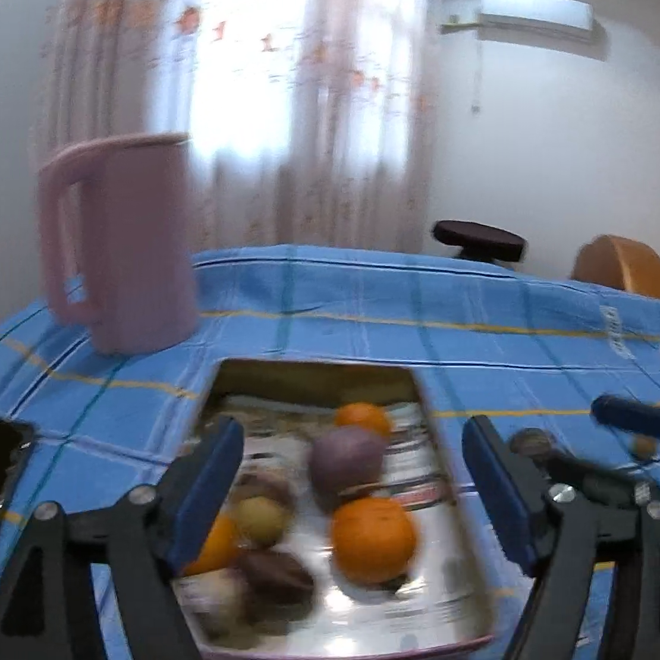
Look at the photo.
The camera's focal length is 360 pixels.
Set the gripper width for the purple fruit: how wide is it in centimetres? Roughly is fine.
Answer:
5
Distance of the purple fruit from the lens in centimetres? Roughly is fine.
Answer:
18
